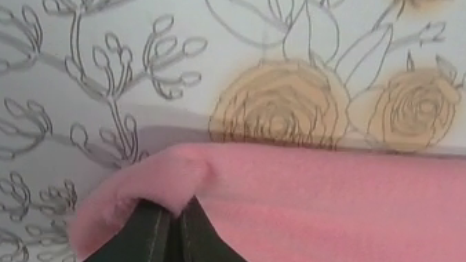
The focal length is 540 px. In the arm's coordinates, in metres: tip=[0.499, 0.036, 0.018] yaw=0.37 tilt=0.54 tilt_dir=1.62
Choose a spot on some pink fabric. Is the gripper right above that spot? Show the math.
Pink fabric: pixel (342, 225)
Spot straight below the gripper: (169, 197)
Error right in the picture ≈ 0.049 m
Error up in the picture ≈ -0.009 m
Picture right, in the arm's axes = (cos(yaw), sin(yaw)) = (cos(0.37), sin(0.37)) = (0.932, 0.362)
Picture up, in the arm's axes = (-sin(yaw), cos(yaw)) = (-0.362, 0.932)
Move = error right · picture right + error up · picture up = 0.049 · (0.932, 0.362) + (-0.009) · (-0.362, 0.932) = (0.049, 0.009) m
Goal = tip + move = (0.499, 0.036) + (0.049, 0.009) = (0.548, 0.045) m
Distance to move = √(0.049² + 0.009²) = 0.050 m
Lined up (within 0.02 m)? 0.050 ≥ 0.02, so no
